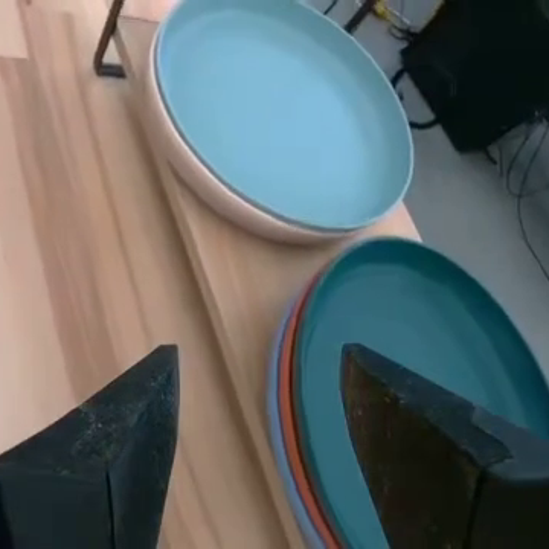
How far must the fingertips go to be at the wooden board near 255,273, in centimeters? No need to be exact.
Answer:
19 cm
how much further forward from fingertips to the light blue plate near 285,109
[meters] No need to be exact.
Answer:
0.26 m
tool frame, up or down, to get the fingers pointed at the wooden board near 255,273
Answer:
down
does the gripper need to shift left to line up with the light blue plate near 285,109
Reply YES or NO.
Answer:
NO
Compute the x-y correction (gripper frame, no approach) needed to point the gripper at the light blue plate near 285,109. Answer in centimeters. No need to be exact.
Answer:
3 cm right; 4 cm up
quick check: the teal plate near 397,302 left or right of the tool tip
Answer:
right
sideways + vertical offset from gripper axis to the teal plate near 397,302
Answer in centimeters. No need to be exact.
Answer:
9 cm right; 6 cm down
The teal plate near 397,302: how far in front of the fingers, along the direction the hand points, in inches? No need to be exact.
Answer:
7 in
